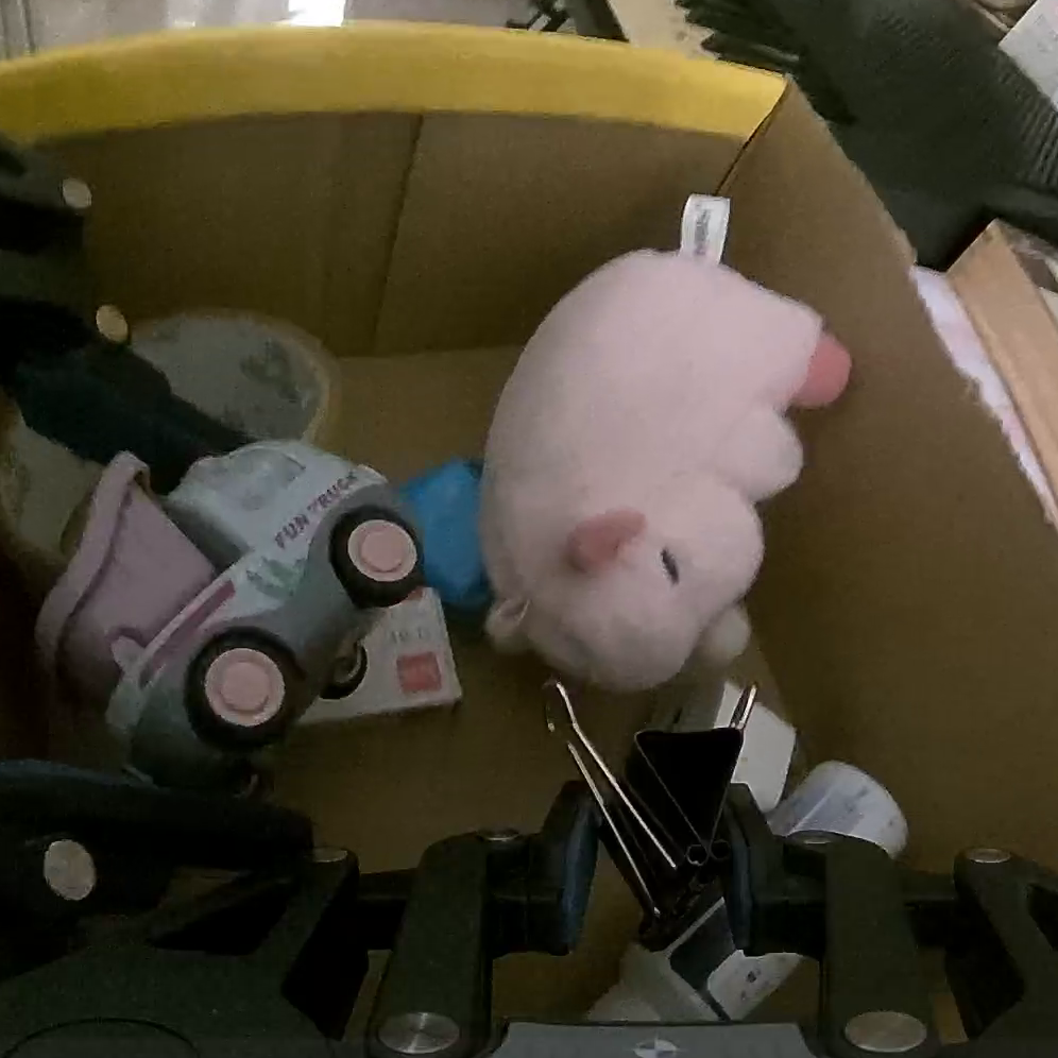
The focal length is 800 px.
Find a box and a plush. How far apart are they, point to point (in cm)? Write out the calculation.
Box: pixel (405, 192), depth ≈ 17.4 cm
Plush: pixel (641, 427), depth ≈ 16.0 cm
Gap in the image plane ≈ 9.1 cm
Depth gap = 17.4 - 16.0 = 1.4 cm
Distance = √(gap in the image plane² + depth gap²) = √(9.1² + 1.4²) = 9.2 cm
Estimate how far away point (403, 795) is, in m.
0.18
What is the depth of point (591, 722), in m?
0.21
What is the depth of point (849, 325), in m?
0.18
